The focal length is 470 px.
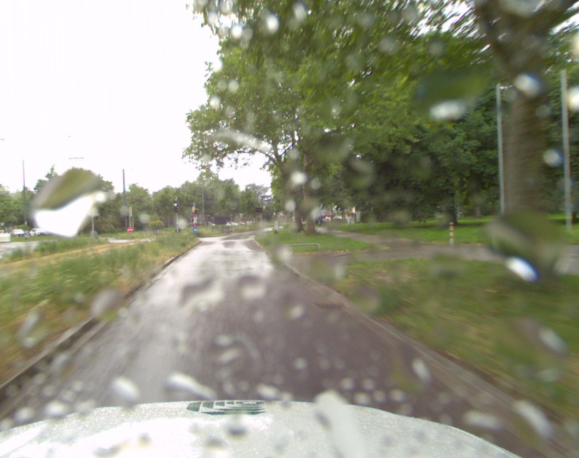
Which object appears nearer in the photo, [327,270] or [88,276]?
[88,276]

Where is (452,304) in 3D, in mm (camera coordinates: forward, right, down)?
(7715, 2400, 1135)

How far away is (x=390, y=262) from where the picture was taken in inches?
570

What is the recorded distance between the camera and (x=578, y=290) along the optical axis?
803cm

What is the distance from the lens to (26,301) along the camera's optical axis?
22.0 feet

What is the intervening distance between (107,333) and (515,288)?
633 cm

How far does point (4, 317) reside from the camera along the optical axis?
5.91 metres

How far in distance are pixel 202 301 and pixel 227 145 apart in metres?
29.3

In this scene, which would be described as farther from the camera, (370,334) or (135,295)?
(135,295)

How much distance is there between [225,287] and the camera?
1112 cm

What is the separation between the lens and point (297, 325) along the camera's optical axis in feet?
23.2

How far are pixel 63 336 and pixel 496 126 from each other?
34.4m

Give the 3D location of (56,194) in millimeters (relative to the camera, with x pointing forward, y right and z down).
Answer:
(59593, -31716, -4538)

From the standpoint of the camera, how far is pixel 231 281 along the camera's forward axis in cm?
1197

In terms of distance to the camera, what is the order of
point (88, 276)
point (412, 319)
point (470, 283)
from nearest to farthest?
1. point (412, 319)
2. point (88, 276)
3. point (470, 283)

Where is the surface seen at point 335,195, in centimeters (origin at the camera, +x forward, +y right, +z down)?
(8185, 703, -559)

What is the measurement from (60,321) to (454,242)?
18430 mm

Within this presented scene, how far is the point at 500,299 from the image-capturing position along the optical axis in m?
7.86

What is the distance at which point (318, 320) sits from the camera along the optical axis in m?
7.44

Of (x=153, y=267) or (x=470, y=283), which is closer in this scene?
(x=470, y=283)

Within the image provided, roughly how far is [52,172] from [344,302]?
6133cm

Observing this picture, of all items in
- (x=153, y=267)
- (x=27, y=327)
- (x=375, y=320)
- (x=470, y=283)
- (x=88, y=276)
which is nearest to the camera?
(x=27, y=327)

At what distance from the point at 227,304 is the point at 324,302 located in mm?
1859
